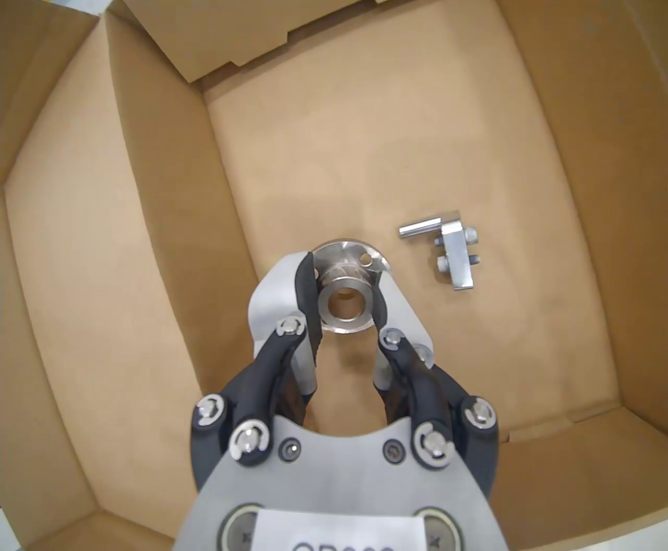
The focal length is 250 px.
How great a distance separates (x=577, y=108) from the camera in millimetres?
113

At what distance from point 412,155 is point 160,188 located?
13.7 centimetres

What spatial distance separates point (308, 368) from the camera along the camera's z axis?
0.099 m

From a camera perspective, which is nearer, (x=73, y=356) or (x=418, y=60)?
(x=418, y=60)

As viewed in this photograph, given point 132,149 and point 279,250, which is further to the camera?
point 279,250

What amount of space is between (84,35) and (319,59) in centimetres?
12.8

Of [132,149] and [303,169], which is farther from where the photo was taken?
[303,169]

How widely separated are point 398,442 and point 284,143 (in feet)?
0.548

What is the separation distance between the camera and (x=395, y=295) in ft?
0.366

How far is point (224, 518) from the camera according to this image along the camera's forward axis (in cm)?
5.0

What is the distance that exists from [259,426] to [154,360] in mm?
95

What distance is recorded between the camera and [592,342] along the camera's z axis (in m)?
0.132

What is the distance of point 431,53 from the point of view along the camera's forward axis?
0.138 meters

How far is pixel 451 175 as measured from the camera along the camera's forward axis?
14.1cm

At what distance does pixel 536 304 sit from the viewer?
0.449ft

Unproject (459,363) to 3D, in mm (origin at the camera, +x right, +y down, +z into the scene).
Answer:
(79, 52, 148)

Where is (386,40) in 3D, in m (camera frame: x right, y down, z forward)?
(0.036, -0.142, 0.142)

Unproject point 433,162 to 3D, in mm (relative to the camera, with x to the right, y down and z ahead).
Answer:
(62, -67, 143)

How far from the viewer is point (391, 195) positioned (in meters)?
0.149

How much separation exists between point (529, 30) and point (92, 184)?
25.5cm

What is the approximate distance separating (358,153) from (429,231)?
0.208 ft
